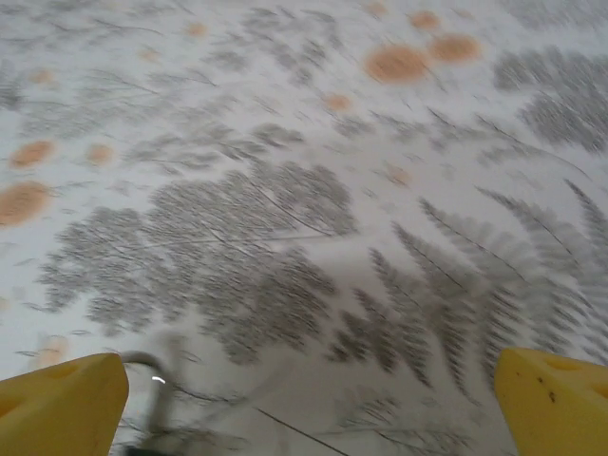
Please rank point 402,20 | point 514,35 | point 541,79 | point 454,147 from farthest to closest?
point 402,20, point 514,35, point 541,79, point 454,147

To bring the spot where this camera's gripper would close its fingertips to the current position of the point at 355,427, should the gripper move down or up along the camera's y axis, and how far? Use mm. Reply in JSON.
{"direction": "down", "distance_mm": 37}

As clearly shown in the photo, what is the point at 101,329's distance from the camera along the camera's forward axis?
162 millimetres

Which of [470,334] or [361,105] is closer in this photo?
[470,334]

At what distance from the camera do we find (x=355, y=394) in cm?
14.0

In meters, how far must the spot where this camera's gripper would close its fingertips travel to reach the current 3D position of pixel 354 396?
0.056

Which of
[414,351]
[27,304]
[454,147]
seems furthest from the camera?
[454,147]

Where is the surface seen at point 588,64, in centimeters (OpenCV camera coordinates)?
(17.4, -10.1, 22.6)

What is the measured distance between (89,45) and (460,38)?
0.909ft

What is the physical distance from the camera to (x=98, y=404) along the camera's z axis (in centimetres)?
8.3

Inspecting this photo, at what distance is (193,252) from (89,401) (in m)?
0.103

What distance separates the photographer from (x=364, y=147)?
0.205m

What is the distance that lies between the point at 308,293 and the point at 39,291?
129mm

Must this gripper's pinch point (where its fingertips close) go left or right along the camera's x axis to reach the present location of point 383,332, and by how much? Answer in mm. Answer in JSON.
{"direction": "right", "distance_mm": 30}

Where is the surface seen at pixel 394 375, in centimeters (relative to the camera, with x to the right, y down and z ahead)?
(3.4, 5.7, 14.2)

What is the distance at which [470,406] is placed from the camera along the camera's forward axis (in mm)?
134

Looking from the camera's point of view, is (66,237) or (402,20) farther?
(402,20)

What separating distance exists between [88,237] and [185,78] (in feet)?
0.422

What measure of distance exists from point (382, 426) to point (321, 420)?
0.022 metres

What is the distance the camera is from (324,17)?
27.9cm

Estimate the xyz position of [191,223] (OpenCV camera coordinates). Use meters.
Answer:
(-0.058, -0.002, 0.188)

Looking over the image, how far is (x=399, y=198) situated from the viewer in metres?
0.185

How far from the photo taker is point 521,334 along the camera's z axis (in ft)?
0.478

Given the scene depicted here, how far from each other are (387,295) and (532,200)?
0.088 meters

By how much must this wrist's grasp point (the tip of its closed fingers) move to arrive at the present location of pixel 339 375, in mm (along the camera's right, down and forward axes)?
(12, 22, 51)

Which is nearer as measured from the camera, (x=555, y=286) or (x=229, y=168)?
(x=555, y=286)

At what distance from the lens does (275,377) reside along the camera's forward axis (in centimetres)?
14.5
